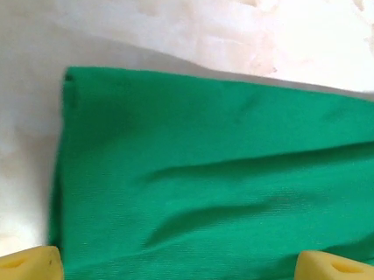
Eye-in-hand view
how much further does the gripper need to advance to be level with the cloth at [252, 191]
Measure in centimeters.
Approximately 7.6 cm
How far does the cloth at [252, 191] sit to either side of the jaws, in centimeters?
Right by 3.7 cm
